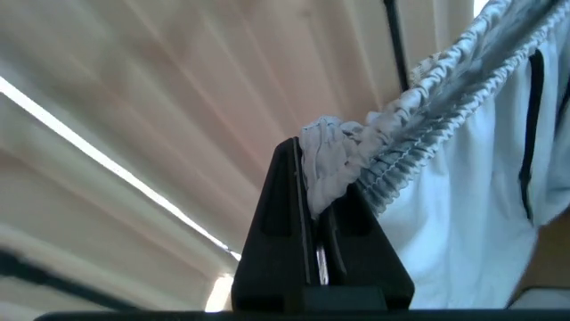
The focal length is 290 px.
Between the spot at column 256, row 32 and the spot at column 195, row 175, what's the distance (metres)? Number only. 0.418
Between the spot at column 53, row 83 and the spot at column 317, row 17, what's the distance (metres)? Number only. 0.637
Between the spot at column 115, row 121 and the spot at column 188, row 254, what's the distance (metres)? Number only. 0.481
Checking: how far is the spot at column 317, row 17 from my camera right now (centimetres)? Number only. 78.7
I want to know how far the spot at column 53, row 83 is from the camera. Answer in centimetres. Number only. 54.7
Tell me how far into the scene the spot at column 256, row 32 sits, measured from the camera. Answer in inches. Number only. 28.4
